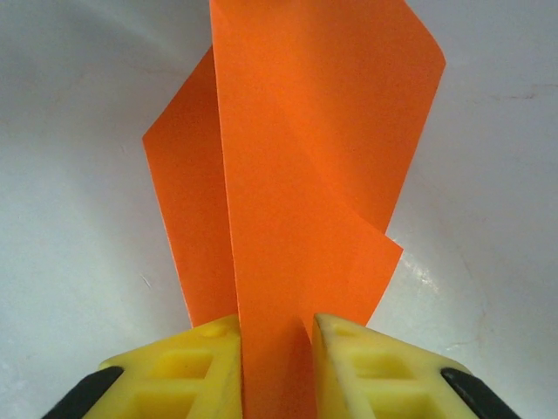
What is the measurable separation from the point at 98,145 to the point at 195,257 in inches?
2.25

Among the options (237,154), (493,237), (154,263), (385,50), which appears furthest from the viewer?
(385,50)

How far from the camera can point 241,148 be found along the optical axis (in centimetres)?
9.8

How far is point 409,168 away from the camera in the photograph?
0.14 meters

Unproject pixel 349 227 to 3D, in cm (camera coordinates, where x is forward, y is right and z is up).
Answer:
(12.5, 2.6, -0.7)

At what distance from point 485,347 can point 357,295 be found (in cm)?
5.1

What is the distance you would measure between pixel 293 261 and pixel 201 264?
1.40 inches

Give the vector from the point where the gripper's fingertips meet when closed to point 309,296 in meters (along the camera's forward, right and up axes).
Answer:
(0.007, 0.008, 0.008)

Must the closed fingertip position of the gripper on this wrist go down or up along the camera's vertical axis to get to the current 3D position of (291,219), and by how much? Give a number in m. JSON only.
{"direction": "up", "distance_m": 0.031}

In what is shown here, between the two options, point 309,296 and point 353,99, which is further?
point 353,99

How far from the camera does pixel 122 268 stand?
0.375ft

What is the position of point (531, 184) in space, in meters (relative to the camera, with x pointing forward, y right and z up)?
(0.149, 0.112, 0.011)

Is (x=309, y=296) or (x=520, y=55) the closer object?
(x=309, y=296)

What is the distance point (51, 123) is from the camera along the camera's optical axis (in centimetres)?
12.8

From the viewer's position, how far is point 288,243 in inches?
3.89

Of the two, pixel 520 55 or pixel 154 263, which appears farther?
pixel 520 55

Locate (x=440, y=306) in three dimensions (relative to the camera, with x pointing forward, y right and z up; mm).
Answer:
(125, 60, -36)

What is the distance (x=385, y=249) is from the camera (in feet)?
0.42

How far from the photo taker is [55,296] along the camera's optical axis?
4.27 inches

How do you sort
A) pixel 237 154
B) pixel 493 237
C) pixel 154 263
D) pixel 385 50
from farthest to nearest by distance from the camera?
pixel 385 50 > pixel 493 237 > pixel 154 263 > pixel 237 154

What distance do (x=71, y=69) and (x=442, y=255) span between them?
164mm

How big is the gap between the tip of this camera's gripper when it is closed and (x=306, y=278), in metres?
0.02

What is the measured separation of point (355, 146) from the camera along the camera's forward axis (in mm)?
139

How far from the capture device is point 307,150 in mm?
124

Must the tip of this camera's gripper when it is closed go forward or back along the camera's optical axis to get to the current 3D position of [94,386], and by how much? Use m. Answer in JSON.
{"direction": "back", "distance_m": 0.036}

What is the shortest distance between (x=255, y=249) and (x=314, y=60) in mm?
93

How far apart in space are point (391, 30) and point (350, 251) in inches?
4.48
